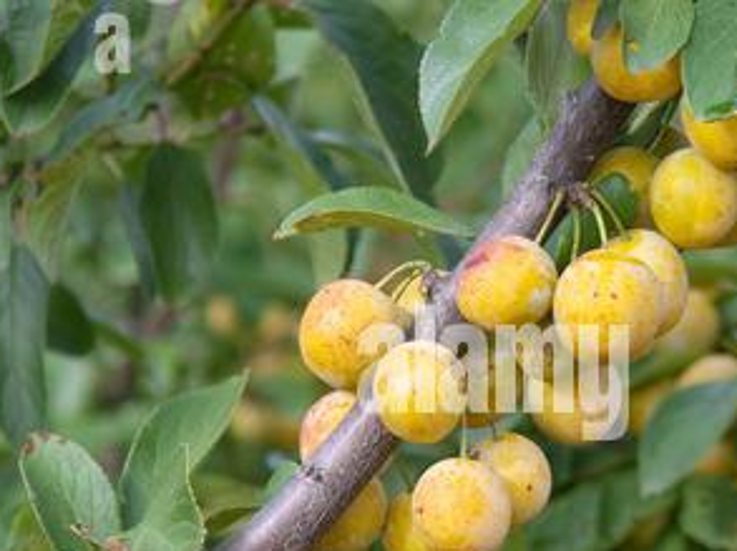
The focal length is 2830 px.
the ripe mirabelle plum at <607, 305> est. width: 2.6 cm.
